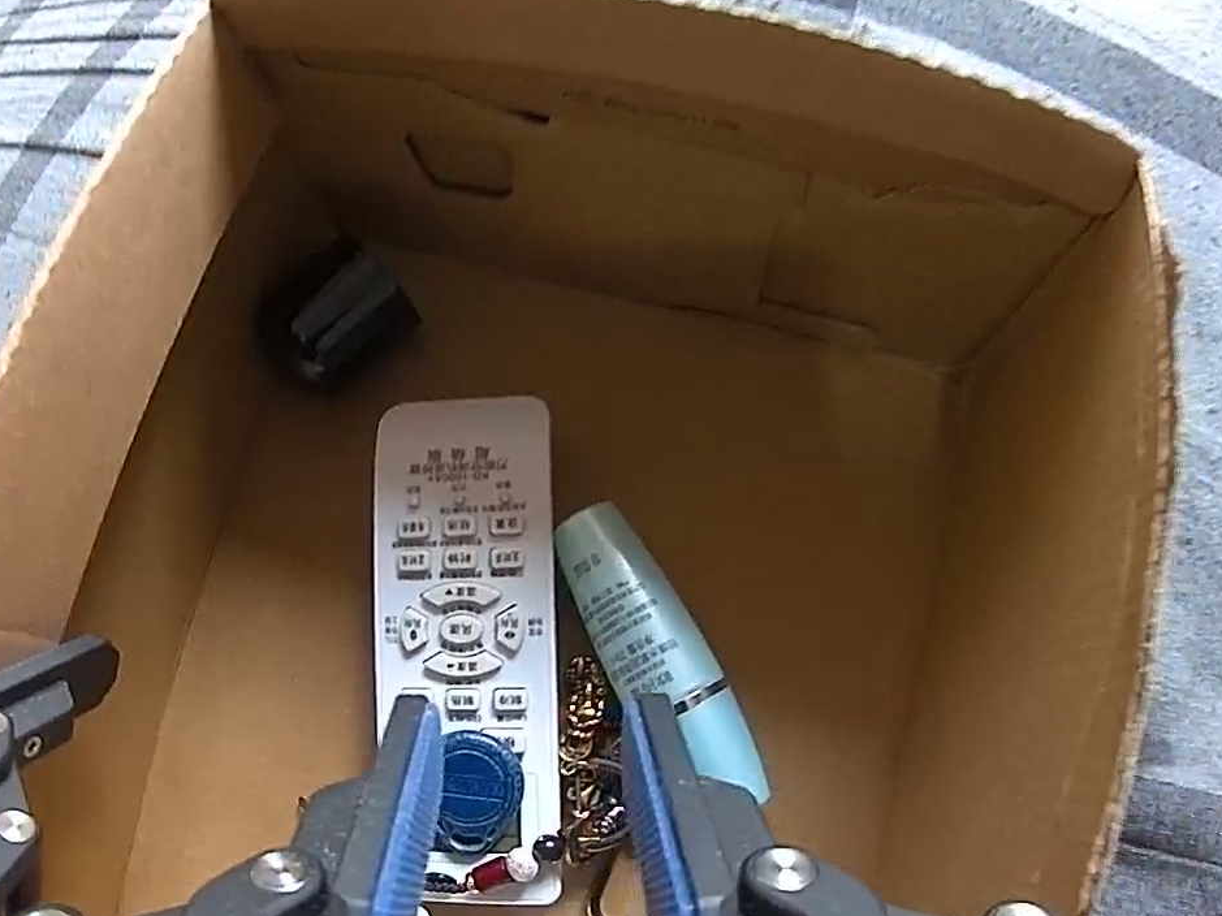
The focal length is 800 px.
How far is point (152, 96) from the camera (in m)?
0.148
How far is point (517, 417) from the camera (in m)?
0.210
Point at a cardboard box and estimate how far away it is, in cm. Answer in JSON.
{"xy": [827, 305], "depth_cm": 21.3}
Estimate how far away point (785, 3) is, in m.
0.258
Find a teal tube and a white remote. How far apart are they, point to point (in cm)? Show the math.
Teal tube: at (647, 640), depth ≈ 18.9 cm
White remote: at (466, 557), depth ≈ 20.2 cm
Offset across the image ≈ 4.8 cm
Depth offset = 20.2 − 18.9 = 1.3 cm
Total distance = √(offset across the image² + depth offset²) = √(4.8² + 1.3²) = 5.0 cm
